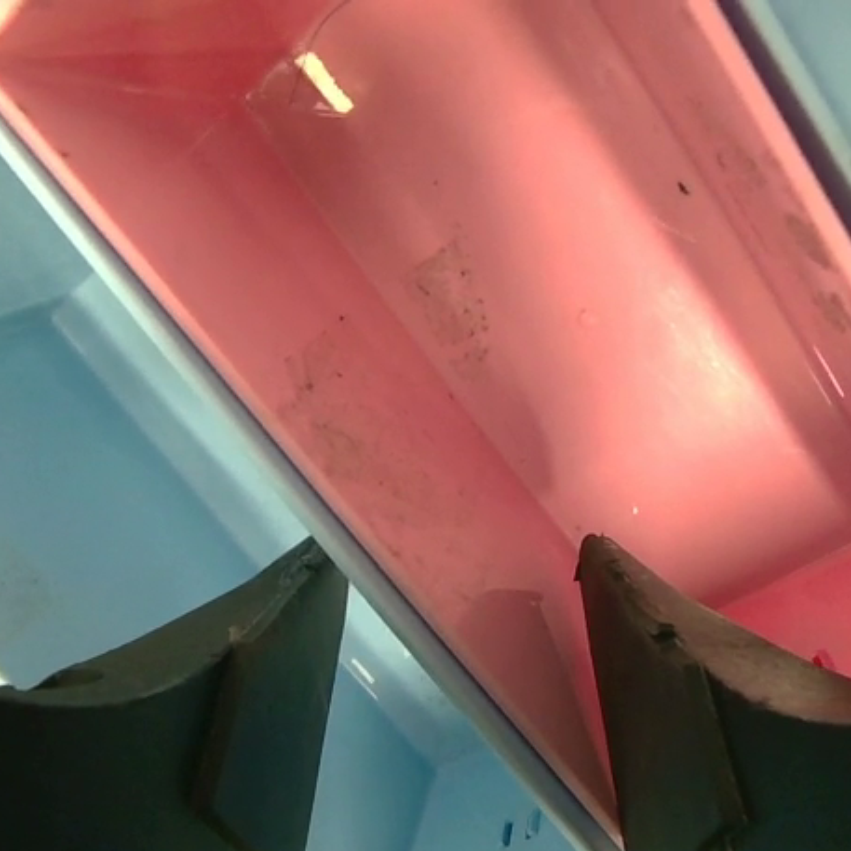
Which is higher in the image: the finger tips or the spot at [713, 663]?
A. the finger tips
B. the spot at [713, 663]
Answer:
A. the finger tips
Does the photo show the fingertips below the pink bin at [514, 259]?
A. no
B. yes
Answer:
B. yes
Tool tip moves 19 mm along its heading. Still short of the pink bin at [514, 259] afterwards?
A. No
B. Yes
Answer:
B. Yes
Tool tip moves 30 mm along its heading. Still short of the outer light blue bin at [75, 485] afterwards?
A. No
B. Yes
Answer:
A. No
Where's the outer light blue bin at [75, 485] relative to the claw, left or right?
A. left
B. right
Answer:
A. left
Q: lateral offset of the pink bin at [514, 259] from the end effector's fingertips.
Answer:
Right: 0.4 in
